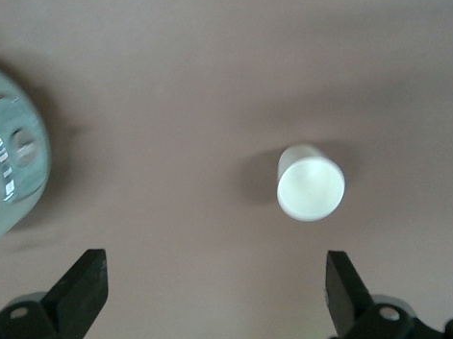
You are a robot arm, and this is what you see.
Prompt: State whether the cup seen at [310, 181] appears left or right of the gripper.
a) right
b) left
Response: a

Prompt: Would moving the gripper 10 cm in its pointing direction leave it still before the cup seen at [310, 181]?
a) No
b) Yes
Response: b

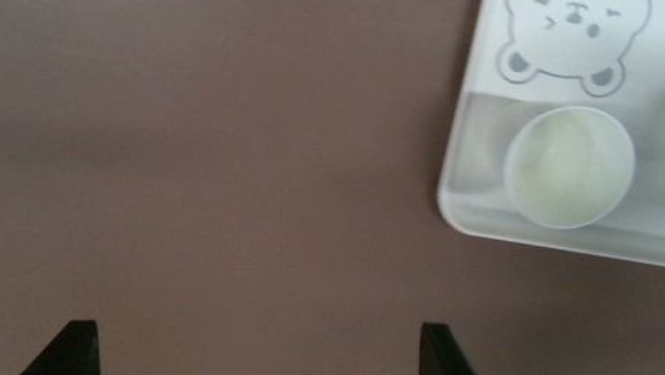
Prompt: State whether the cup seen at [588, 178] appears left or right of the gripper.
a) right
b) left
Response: a

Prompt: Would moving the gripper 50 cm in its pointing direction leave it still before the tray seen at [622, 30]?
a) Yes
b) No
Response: b

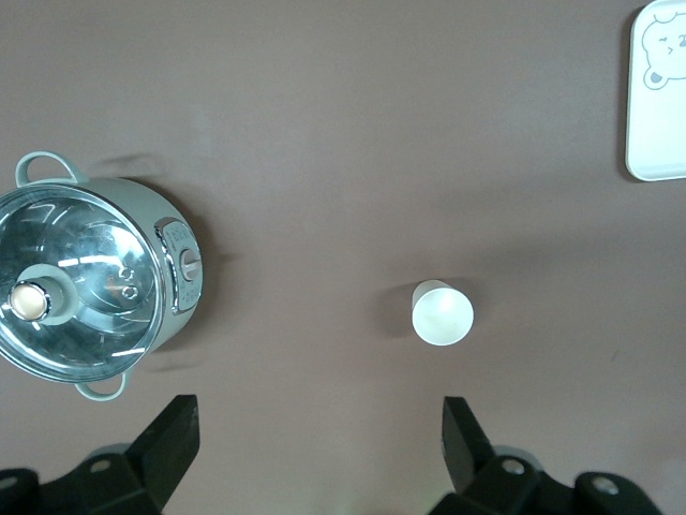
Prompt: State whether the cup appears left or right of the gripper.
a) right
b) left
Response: a

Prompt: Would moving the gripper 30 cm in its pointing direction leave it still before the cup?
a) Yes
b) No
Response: a

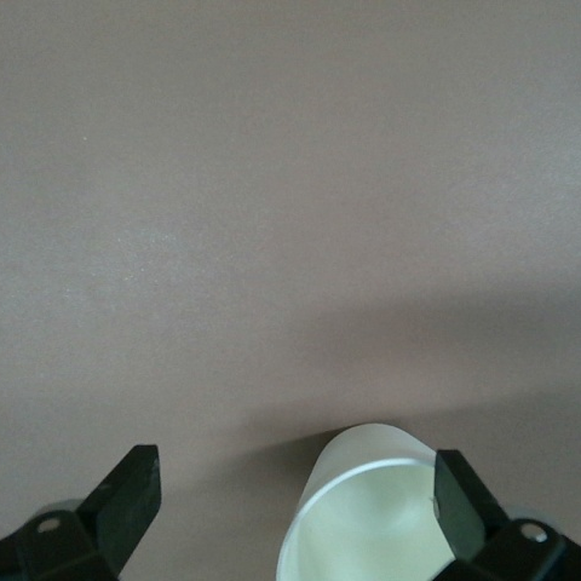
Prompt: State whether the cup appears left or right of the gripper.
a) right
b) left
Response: a

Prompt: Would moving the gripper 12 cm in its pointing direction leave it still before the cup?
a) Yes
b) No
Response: b

